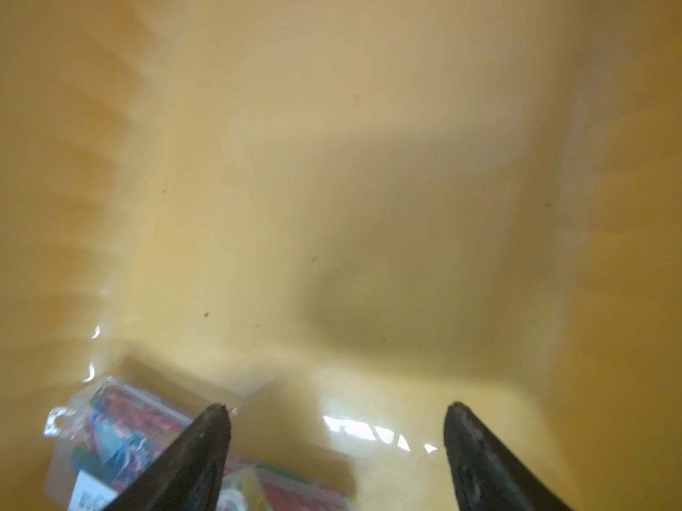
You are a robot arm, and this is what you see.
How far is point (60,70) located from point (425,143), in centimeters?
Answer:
15.6
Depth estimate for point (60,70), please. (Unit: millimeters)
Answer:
115
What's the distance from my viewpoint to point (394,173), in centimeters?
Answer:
13.2
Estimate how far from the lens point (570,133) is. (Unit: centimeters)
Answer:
12.6
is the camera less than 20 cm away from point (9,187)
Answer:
Yes
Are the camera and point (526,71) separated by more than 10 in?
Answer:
No
